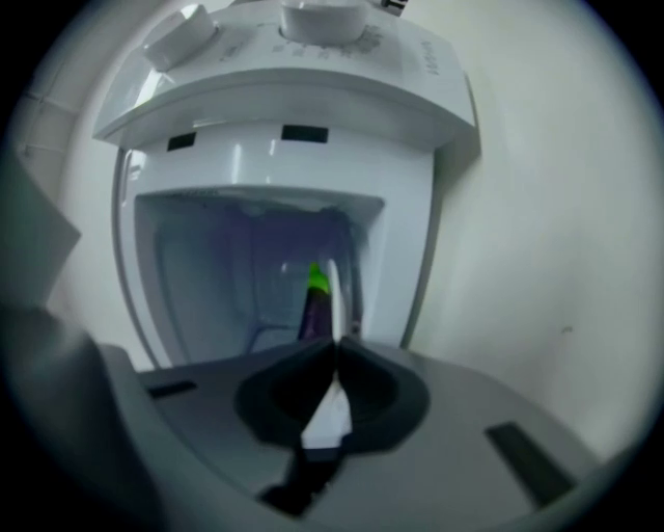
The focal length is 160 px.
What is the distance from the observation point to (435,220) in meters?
0.10

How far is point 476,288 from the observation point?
0.07m

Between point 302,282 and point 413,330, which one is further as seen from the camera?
point 302,282

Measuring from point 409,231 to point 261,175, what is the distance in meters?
0.09

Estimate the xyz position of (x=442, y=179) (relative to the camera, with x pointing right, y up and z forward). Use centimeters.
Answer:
(7.5, 5.9, 9.0)

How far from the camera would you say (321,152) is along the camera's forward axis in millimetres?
74

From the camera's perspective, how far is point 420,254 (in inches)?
3.82

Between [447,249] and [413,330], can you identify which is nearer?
[447,249]

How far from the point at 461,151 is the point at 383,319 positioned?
0.13 metres

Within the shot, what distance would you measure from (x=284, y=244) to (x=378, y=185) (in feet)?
0.99

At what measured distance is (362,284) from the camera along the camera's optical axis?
0.13 metres

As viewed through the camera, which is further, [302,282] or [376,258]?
[302,282]

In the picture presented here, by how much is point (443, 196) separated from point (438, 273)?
53 millimetres

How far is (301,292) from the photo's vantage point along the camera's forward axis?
0.39m

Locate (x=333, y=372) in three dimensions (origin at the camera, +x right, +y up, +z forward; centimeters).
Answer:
(-0.1, -7.9, 9.9)

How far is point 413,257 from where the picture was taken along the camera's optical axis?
0.10 m

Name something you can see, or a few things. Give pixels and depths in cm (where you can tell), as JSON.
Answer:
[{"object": "purple eggplant", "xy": [311, 312]}, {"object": "white microwave", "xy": [311, 155], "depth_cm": 7.3}]

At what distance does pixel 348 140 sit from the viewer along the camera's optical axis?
7.4 centimetres
